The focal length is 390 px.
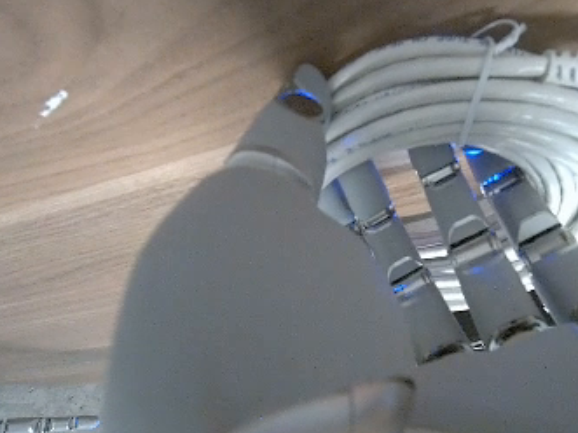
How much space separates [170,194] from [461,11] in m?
0.155

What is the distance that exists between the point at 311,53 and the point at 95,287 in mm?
288

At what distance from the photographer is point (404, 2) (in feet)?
0.374

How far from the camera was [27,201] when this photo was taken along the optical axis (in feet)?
0.736

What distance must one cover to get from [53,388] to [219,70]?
3.726ft

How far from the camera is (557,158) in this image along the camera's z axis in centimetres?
11.4

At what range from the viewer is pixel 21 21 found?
132mm

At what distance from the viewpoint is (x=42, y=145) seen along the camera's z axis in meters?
0.182

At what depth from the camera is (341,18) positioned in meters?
0.120

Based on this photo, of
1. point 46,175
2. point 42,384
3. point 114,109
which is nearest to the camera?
point 114,109

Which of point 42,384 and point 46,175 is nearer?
point 46,175

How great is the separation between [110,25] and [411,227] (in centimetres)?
16.0

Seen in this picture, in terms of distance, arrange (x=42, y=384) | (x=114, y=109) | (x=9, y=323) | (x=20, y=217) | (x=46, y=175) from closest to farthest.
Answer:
(x=114, y=109) < (x=46, y=175) < (x=20, y=217) < (x=9, y=323) < (x=42, y=384)

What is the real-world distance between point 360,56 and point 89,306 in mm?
365

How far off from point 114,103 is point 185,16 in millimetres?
50

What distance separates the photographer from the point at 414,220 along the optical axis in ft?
0.702

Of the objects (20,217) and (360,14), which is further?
(20,217)

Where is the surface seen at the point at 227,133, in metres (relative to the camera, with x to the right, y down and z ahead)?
(-0.023, -0.031, 0.169)

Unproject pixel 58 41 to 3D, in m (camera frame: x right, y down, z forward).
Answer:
(-0.068, -0.048, 0.136)

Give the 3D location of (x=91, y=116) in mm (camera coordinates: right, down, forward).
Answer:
(-73, -34, 165)

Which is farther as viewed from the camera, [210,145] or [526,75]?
[210,145]

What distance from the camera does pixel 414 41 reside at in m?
0.114

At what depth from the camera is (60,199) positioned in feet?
0.727
